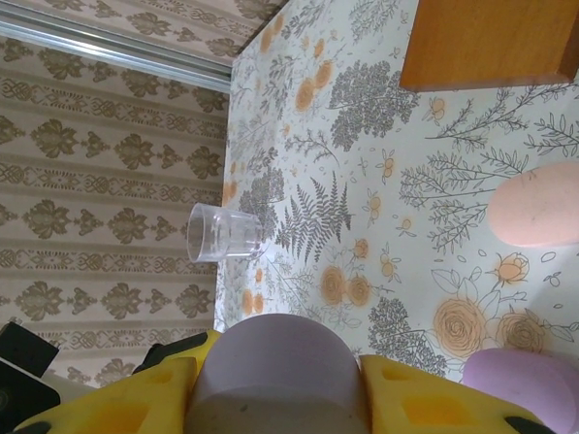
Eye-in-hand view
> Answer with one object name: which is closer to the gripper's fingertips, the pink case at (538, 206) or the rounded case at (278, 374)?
The rounded case.
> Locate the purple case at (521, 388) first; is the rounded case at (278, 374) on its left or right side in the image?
Left.
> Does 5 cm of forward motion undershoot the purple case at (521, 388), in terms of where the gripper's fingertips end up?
Yep.
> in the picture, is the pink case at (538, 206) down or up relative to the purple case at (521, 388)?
Up.
